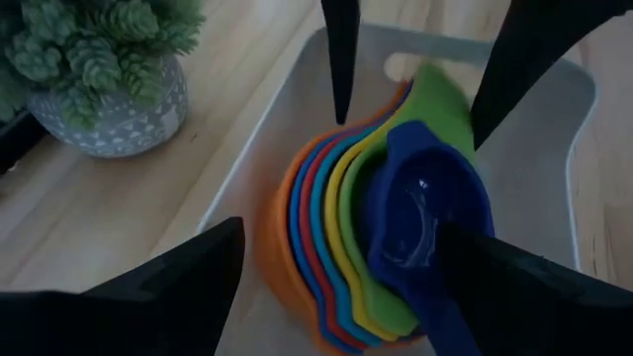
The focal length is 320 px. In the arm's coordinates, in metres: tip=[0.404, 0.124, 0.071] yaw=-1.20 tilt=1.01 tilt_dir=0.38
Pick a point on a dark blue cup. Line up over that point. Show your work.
Dark blue cup: pixel (425, 220)
Going straight down, the gripper lands at: (348, 237)
Error right in the image: about 0.026 m
Error up in the image: about 0.004 m
Image right, in the arm's axes = (cos(yaw), sin(yaw)) = (cos(-1.20), sin(-1.20)) = (0.362, -0.932)
Image up, in the arm's axes = (-sin(yaw), cos(yaw)) = (0.932, 0.362)
Move = error right * image right + error up * image up = 0.026 * (0.362, -0.932) + 0.004 * (0.932, 0.362) = (0.013, -0.023) m
New position = tip + move = (0.404, 0.124) + (0.013, -0.023) = (0.417, 0.101) m
Length of the move = sqrt(0.013^2 + (-0.023)^2) = 0.026 m
Lined up before the move (within 0.02 m)? 0.026 >= 0.02, so no
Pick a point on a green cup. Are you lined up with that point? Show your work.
Green cup: pixel (441, 109)
Going straight down, the gripper lands at: (348, 237)
Error right in the image: about 0.038 m
Error up in the image: about 0.046 m
Image right, in the arm's axes = (cos(yaw), sin(yaw)) = (cos(-1.20), sin(-1.20)) = (0.362, -0.932)
Image up, in the arm's axes = (-sin(yaw), cos(yaw)) = (0.932, 0.362)
Move = error right * image right + error up * image up = 0.038 * (0.362, -0.932) + 0.046 * (0.932, 0.362) = (0.057, -0.019) m
New position = tip + move = (0.404, 0.124) + (0.057, -0.019) = (0.461, 0.105) m
Length of the move = sqrt(0.057^2 + (-0.019)^2) = 0.060 m
Lined up (within 0.02 m)? 0.060 >= 0.02, so no
